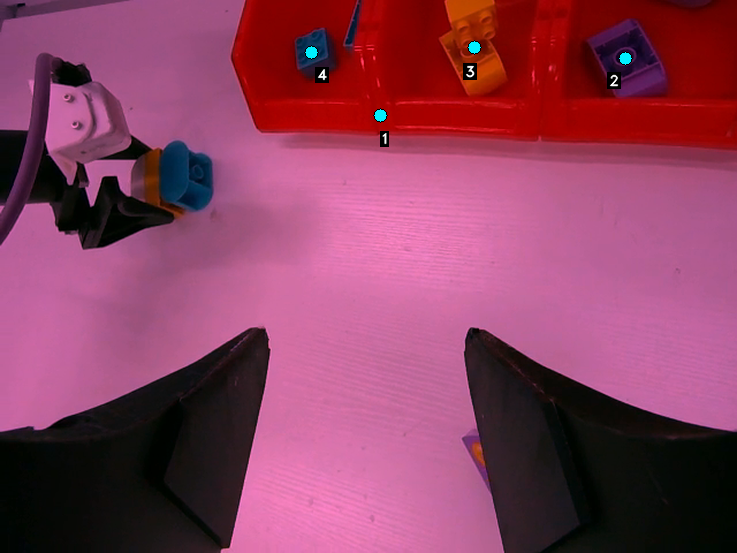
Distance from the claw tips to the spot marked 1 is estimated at 9.5 in.
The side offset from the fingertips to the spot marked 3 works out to 3.2 in to the right.
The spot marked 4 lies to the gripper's left.
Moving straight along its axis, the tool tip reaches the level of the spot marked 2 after 9.0 in.
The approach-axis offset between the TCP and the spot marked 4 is 13.0 in.
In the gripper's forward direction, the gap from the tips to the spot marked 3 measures 10.6 in.
